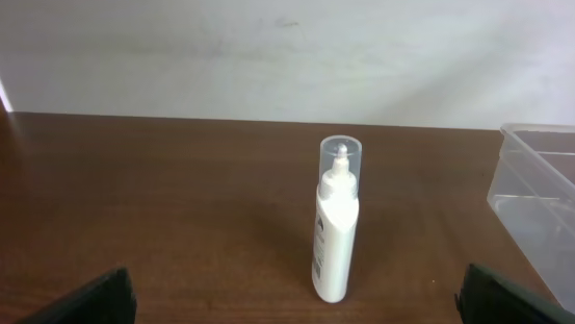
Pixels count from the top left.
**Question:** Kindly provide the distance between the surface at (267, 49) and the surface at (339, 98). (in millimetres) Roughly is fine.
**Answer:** around 150 mm

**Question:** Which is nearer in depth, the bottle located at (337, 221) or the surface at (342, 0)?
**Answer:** the bottle located at (337, 221)

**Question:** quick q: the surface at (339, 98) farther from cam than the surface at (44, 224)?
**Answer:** yep

